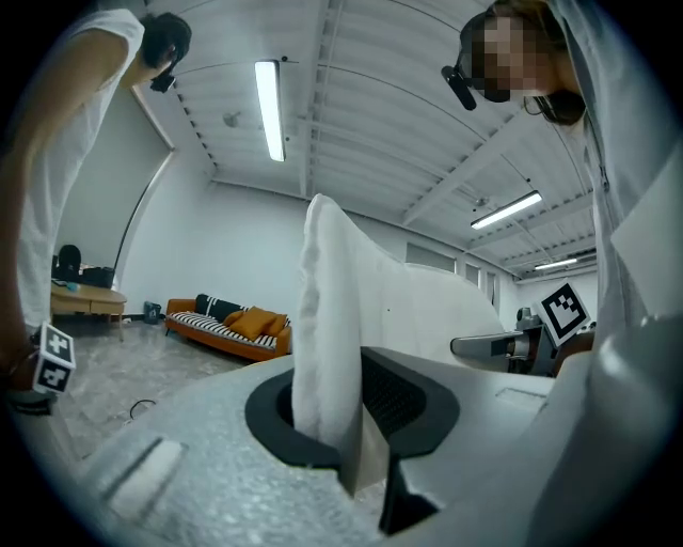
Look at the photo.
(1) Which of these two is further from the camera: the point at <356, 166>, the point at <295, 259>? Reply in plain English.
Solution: The point at <295, 259> is farther.
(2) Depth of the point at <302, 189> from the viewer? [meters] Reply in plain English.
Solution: It's roughly 2.49 m from the lens.
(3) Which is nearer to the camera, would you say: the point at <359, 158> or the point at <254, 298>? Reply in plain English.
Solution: Looks like the point at <359, 158>.
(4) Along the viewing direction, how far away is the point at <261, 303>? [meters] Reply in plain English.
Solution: Approximately 2.48 m.
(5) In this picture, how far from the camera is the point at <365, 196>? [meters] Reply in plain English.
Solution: The depth is 2.68 m.
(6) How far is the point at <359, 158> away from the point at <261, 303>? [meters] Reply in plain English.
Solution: Approximately 2.65 m.
